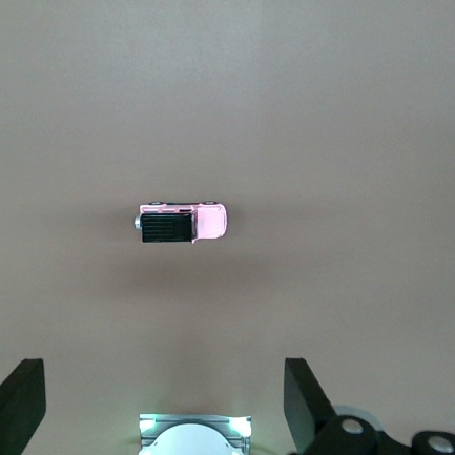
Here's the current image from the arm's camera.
Is the pink jeep toy on the left or right of the gripper as seen in the photo?
Left
Give the vertical distance between the gripper's pointing direction and the pink jeep toy in the hand-mounted camera view.
1.5 cm up
How deep is the pink jeep toy relative to the fingertips, in the gripper's pointing direction?
40.7 cm
